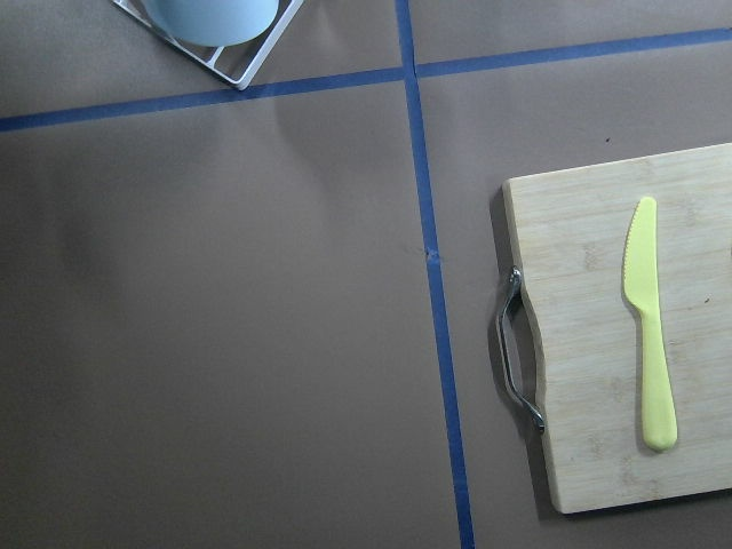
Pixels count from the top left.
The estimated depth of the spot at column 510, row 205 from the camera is 37.6 cm.
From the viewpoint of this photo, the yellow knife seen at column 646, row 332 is 36.7 cm away.
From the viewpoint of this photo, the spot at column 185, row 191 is 39.0 cm away.
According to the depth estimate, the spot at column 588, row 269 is 37.1 cm from the camera.
